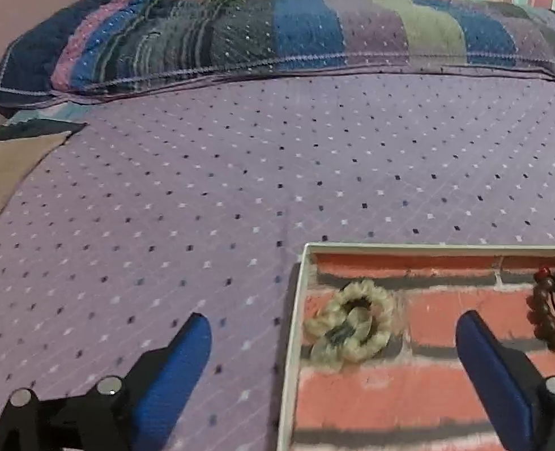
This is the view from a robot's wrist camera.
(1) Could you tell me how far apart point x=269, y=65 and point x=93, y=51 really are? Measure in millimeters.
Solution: Around 559 mm, point to point.
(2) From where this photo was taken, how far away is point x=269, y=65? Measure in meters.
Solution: About 0.782 m from the camera.
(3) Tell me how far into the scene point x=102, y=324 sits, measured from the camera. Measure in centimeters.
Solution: 34.4 cm from the camera.
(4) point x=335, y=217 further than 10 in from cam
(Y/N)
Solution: Y
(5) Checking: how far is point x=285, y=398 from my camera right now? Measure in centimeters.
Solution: 24.1 cm.
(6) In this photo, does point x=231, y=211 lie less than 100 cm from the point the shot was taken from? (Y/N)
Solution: Y
